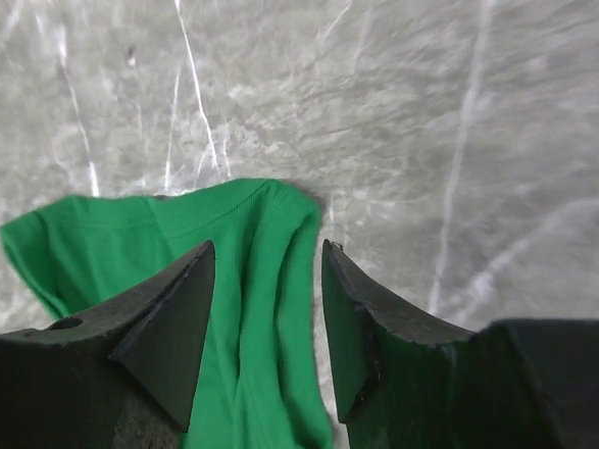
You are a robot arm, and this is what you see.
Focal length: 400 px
- How far must the fingertips go to be at the green cloth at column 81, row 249 (m)?
- 0.216 metres
